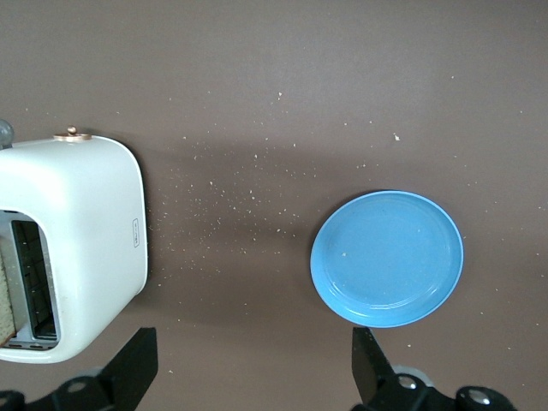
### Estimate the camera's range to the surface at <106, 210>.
Approximately 35.1 cm.

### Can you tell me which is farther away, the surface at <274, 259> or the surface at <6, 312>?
The surface at <274, 259>.

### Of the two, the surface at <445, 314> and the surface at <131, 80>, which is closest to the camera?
The surface at <131, 80>.

